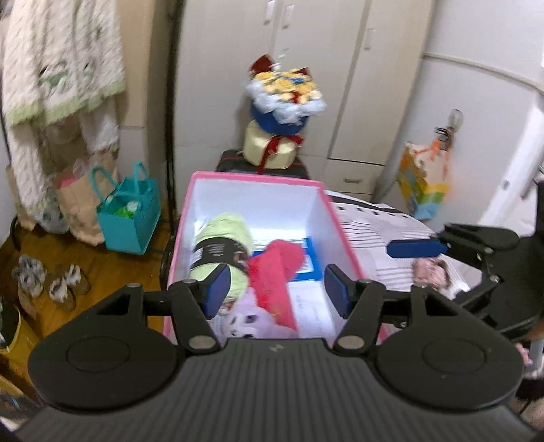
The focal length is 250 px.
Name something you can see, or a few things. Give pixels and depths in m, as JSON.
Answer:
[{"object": "teal bag", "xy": [131, 217], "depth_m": 0.821}]

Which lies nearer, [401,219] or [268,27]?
[401,219]

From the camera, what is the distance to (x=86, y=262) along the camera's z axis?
100.5 centimetres

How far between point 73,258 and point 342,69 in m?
1.579

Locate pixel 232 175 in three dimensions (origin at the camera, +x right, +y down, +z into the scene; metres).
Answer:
(-0.066, -0.052, 0.387)

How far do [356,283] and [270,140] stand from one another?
0.797m

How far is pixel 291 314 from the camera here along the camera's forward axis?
0.920ft

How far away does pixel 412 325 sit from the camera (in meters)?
0.062

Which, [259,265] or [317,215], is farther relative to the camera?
[317,215]

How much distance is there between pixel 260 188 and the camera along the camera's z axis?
1.320 feet

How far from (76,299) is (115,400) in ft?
4.080

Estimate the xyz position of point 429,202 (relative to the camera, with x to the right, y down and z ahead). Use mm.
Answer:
(598, -25, 846)

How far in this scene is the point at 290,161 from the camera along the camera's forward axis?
936 mm

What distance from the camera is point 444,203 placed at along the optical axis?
0.842 meters

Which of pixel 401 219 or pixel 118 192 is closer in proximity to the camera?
pixel 401 219

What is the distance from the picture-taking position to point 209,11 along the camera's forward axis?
0.702m

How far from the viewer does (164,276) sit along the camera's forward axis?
0.943 metres

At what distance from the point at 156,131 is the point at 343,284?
4.225 feet
